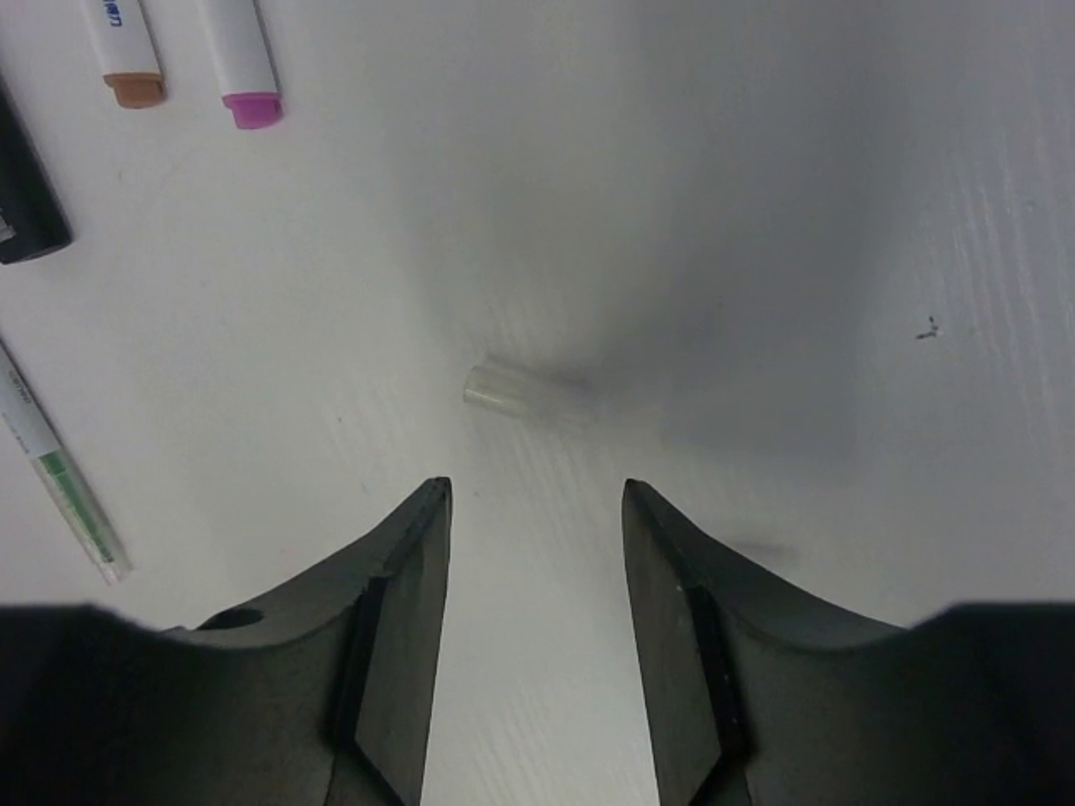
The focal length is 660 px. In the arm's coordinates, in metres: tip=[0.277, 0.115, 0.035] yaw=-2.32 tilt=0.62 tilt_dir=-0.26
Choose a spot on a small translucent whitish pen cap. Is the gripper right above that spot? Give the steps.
Small translucent whitish pen cap: at (501, 387)
Going straight down, the gripper lands at: (570, 451)
Gap right in the picture ≈ -0.019 m
Gap up in the picture ≈ 0.016 m
Picture right, in the arm's axes = (cos(yaw), sin(yaw)) = (cos(-2.32), sin(-2.32)) = (-0.681, -0.732)
Picture up, in the arm's axes = (-sin(yaw), cos(yaw)) = (0.732, -0.681)
Move = gap right × picture right + gap up × picture up = -0.019 × (-0.681, -0.732) + 0.016 × (0.732, -0.681) = (0.025, 0.003) m
Target = tip + move = (0.277, 0.115) + (0.025, 0.003) = (0.302, 0.118) m
Length of the move = √(0.025² + 0.003²) = 0.025 m
Lined up (within 0.02 m)? 0.025 ≥ 0.02, so no
